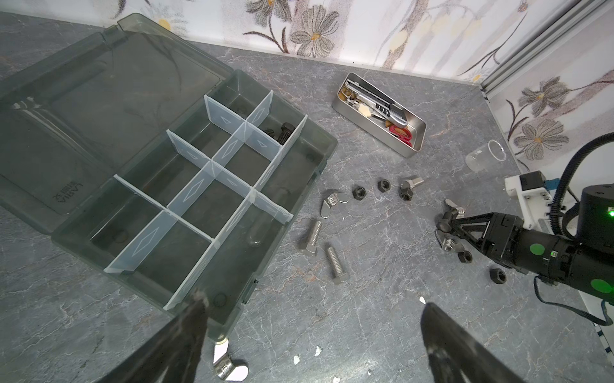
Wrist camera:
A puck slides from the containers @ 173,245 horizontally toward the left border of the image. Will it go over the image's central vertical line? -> No.
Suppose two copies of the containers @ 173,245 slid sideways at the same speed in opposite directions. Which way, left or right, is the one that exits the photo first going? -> Left.
